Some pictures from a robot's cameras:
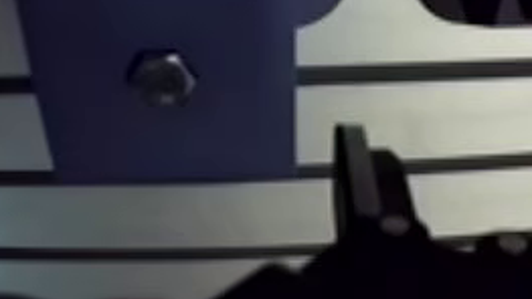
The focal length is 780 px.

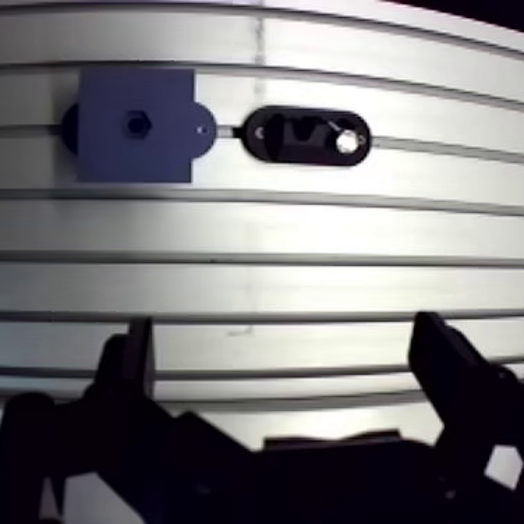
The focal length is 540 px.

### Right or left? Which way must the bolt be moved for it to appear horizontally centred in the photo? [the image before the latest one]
Right.

